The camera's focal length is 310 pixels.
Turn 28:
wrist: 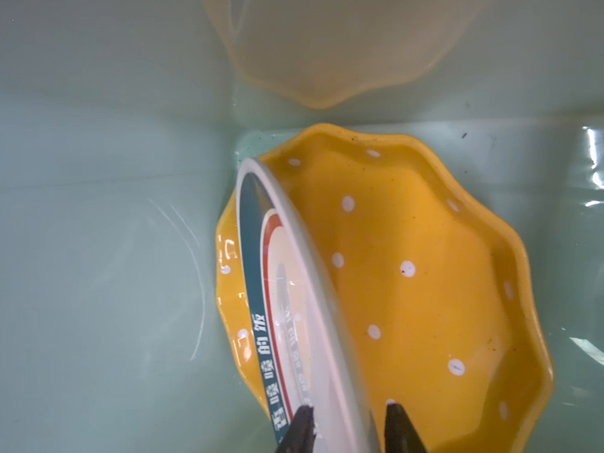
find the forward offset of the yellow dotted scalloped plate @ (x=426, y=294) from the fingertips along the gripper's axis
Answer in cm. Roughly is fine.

~6 cm.

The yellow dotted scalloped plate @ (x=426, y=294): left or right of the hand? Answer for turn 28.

Right.

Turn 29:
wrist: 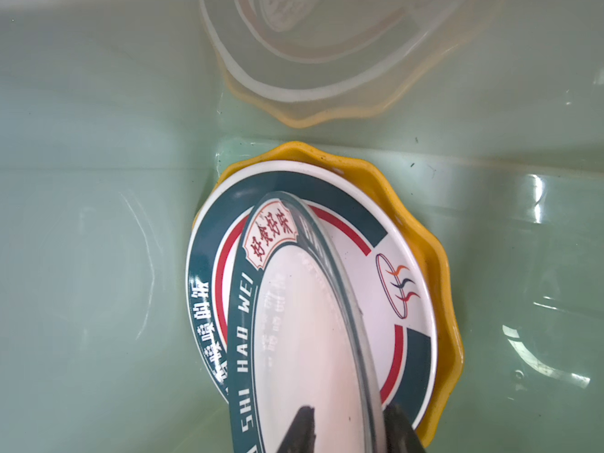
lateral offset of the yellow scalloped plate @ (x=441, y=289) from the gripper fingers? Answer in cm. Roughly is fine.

Right 5 cm.

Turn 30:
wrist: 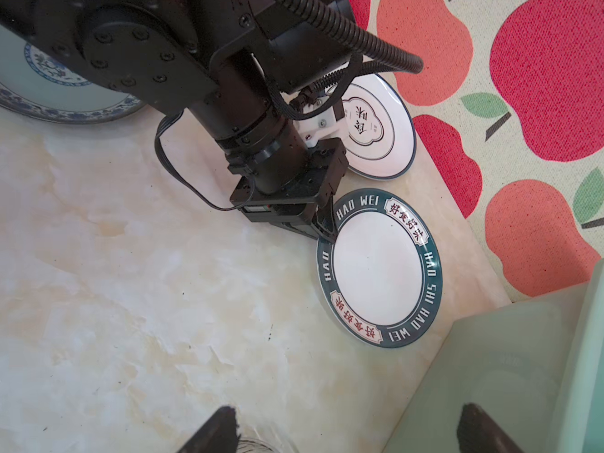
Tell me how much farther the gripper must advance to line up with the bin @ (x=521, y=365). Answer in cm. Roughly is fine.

~12 cm.

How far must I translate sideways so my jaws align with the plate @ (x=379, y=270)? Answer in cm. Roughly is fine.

Right 4 cm.

